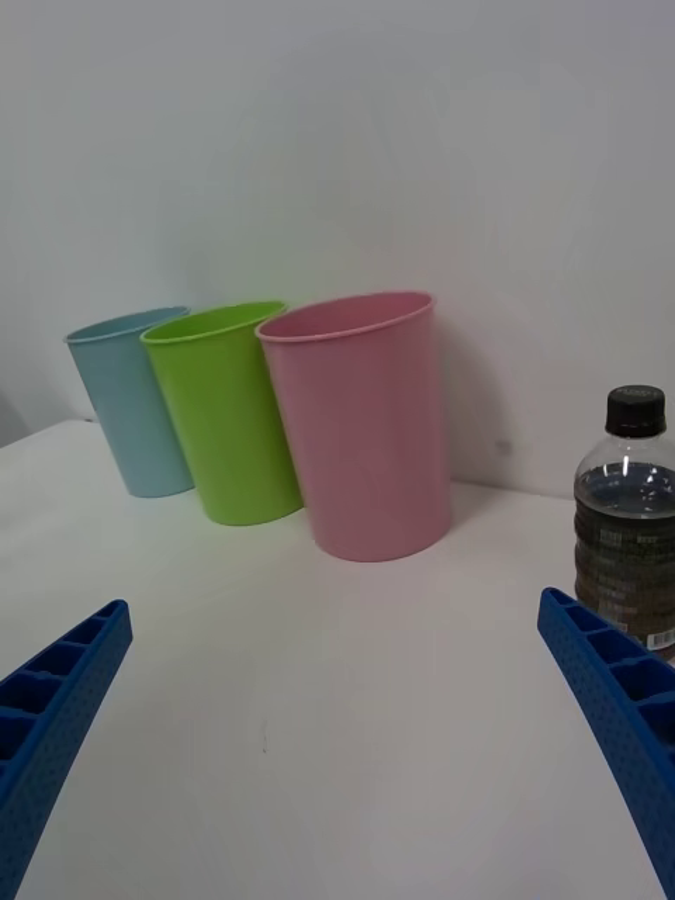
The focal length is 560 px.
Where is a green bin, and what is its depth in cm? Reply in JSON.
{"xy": [217, 388], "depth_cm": 55.0}
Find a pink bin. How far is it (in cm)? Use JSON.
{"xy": [359, 404], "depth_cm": 44.8}
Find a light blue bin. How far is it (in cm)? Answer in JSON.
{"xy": [118, 376], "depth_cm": 66.8}
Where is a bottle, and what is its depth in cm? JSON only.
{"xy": [625, 523], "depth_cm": 32.0}
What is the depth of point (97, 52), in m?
0.672
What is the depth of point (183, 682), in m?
0.425
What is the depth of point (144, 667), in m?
0.448
